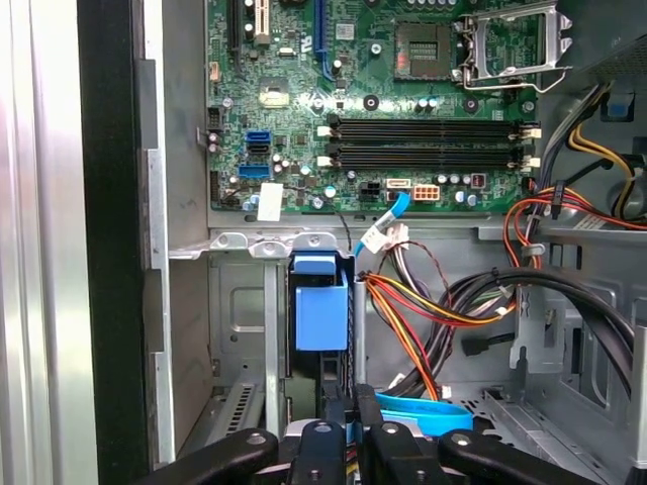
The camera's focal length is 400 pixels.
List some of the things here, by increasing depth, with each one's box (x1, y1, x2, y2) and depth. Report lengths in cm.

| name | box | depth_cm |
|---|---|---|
| blue plastic latch | [293, 253, 336, 276] | 15.6 |
| blue plastic latch | [295, 272, 349, 352] | 16.1 |
| bright blue plastic part | [376, 394, 473, 437] | 19.1 |
| black cable bundle | [384, 268, 634, 397] | 20.9 |
| blue flat cable | [354, 192, 410, 258] | 25.4 |
| black RAM slot | [226, 0, 242, 70] | 27.9 |
| bright blue plastic part | [245, 129, 272, 144] | 28.6 |
| metal CPU socket bracket | [452, 0, 572, 93] | 28.7 |
| black RAM slot | [328, 114, 519, 143] | 28.7 |
| black RAM slot | [329, 144, 522, 170] | 28.8 |
| bright blue plastic part | [238, 165, 271, 179] | 29.0 |
| green motherboard | [206, 0, 541, 213] | 29.2 |
| white cable connector | [382, 223, 409, 251] | 29.9 |
| white cable connector | [441, 385, 452, 399] | 32.2 |

